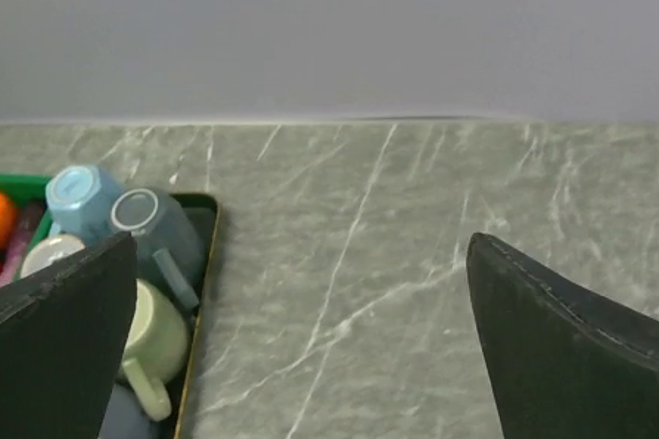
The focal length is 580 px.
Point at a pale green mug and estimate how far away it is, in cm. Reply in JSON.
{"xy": [158, 336], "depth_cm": 53.0}
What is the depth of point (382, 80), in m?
0.693
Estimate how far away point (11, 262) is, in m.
0.644
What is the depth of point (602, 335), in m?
0.082
